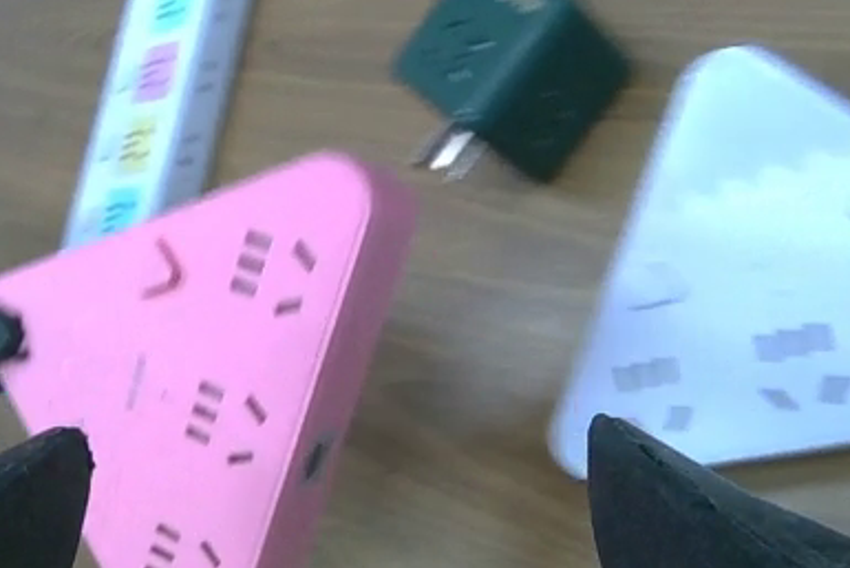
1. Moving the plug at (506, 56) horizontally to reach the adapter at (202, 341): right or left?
Left.
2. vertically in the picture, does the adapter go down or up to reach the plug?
Up.
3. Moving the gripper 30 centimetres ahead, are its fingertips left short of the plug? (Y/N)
N.
